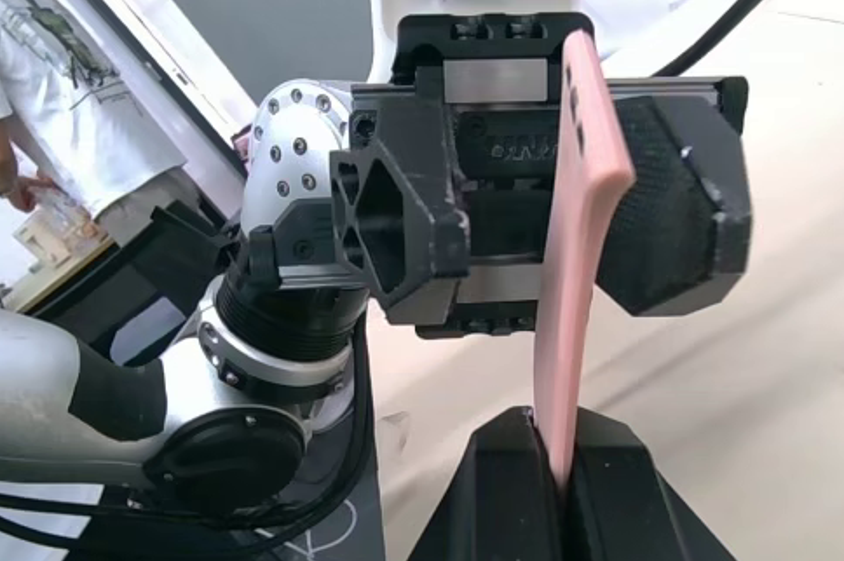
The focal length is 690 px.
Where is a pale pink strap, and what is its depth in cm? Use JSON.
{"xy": [585, 220], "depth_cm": 6.4}
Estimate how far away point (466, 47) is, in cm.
13.8
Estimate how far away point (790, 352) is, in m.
0.276
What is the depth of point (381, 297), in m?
0.104
